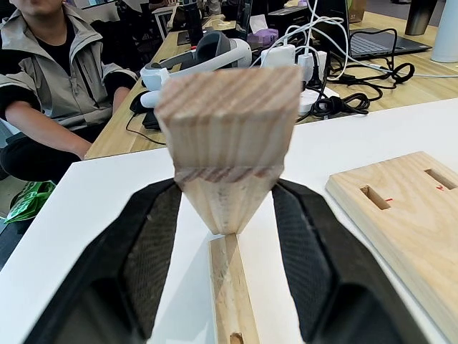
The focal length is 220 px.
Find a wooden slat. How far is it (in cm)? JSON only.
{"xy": [401, 200], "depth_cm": 24.1}
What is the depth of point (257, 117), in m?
0.063
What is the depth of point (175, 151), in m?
0.074
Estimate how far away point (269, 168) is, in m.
0.078
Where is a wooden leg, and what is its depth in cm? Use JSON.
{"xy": [236, 325], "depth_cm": 18.0}
